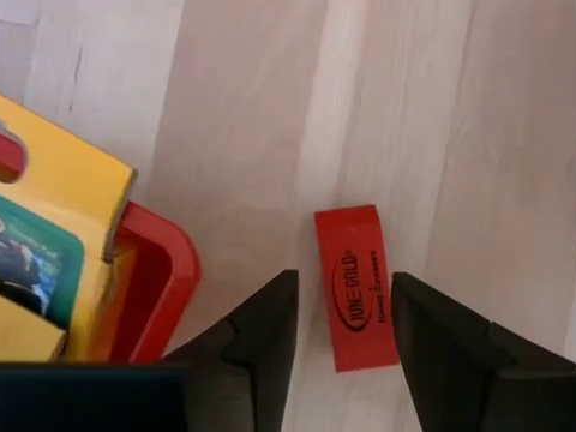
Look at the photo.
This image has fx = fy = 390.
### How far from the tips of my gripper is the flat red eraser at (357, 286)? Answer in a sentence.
The distance from the fingertips to the flat red eraser at (357, 286) is 0.5 in.

